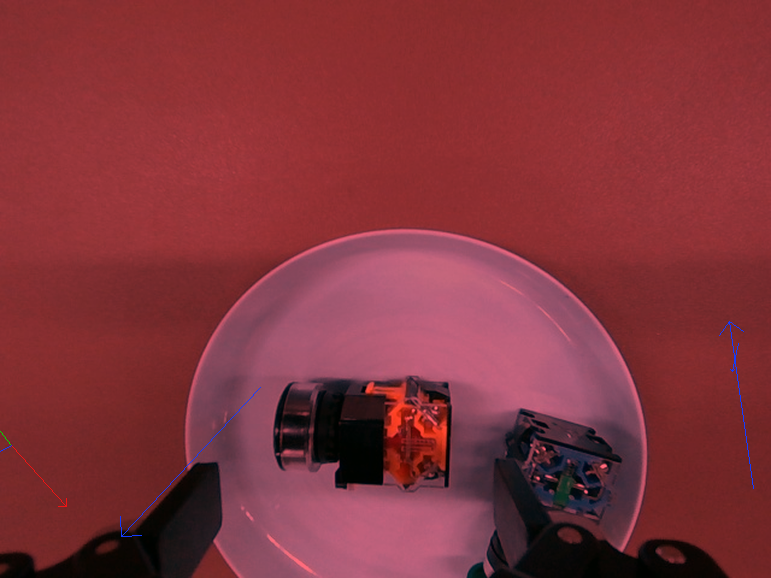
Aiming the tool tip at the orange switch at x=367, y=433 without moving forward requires 0.002 m right and 0.009 m up.
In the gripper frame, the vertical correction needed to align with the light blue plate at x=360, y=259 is 0.074 m up.
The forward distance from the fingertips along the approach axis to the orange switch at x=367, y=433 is 0.012 m.
